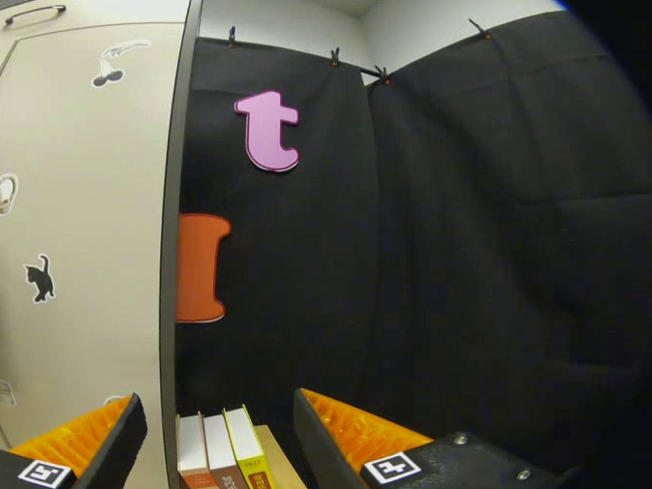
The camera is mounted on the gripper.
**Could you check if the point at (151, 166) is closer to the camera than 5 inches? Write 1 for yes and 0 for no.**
0

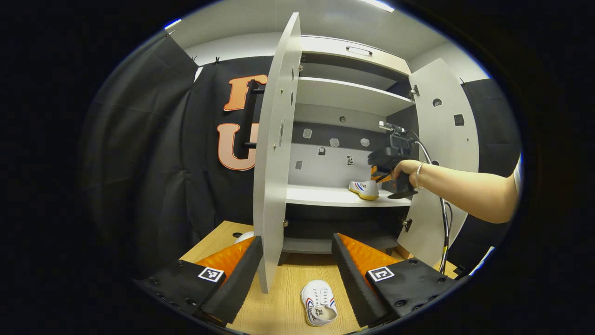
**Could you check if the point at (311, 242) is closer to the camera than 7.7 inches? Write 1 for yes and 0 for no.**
0

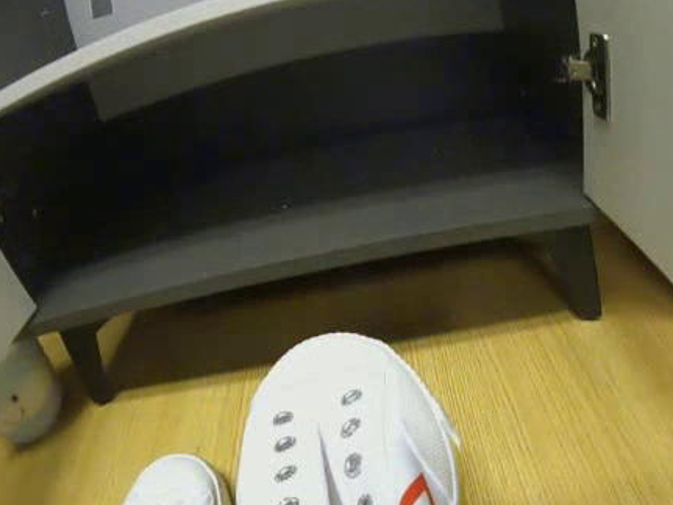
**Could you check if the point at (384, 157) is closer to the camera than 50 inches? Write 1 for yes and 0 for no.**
1

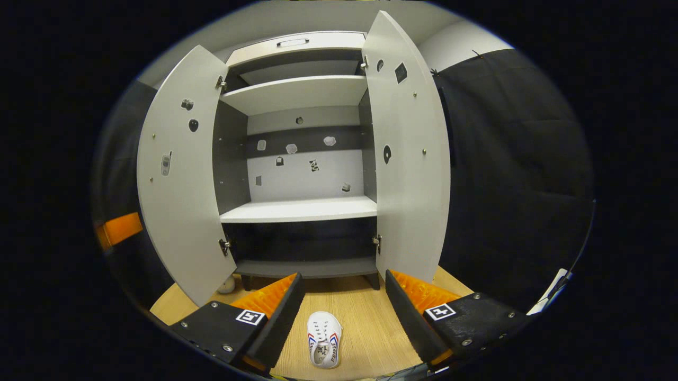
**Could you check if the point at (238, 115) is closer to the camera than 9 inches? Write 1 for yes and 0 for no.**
0

